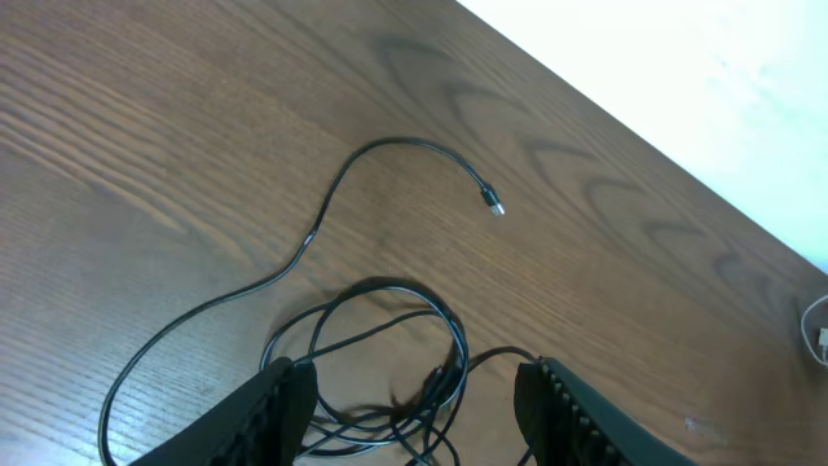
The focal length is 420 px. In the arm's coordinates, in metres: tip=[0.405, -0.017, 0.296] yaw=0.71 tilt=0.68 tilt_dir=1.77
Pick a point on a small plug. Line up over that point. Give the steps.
Small plug: pixel (489, 196)
Spot straight below the gripper: (289, 310)
Offset right in the image ~ 0.201 m
Offset up in the image ~ 0.121 m
Image right, in the arm's axes = (cos(yaw), sin(yaw)) = (cos(0.71), sin(0.71)) = (0.758, 0.652)
Image up, in the arm's axes = (-sin(yaw), cos(yaw)) = (-0.652, 0.758)
Move = offset right * image right + offset up * image up = 0.201 * (0.758, 0.652) + 0.121 * (-0.652, 0.758) = (0.073, 0.223) m
Target = tip + move = (0.405, -0.017) + (0.073, 0.223) = (0.478, 0.206) m
Distance to move = sqrt(0.073**2 + 0.223**2) = 0.235 m
Lined up before the move (within 0.02 m)? 0.235 >= 0.02, so no
